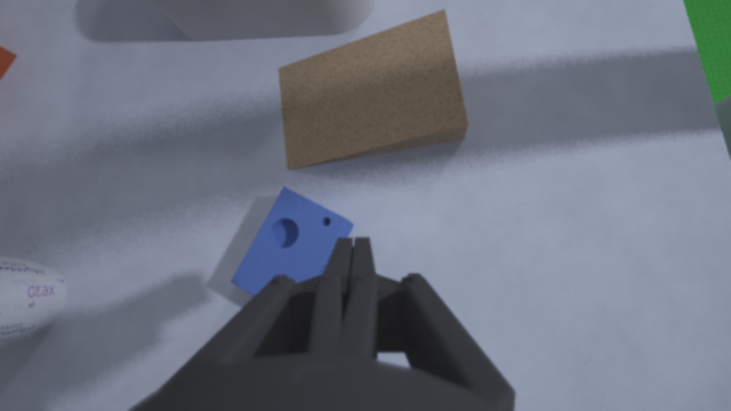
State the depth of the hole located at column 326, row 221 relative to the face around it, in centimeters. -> 0.8 cm
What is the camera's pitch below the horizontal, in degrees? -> 76°
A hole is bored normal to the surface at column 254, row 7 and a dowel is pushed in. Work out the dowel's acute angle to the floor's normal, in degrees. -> 90°
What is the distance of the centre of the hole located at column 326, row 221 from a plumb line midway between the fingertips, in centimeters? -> 4.7 cm
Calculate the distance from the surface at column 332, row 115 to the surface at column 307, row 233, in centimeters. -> 9.7 cm
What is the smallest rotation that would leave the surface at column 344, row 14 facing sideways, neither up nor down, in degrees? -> 0°
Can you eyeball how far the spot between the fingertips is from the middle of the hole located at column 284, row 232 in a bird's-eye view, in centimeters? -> 7.0 cm
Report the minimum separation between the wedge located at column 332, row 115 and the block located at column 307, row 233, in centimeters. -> 2.1 cm
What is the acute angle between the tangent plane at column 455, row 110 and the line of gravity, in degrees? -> 78°
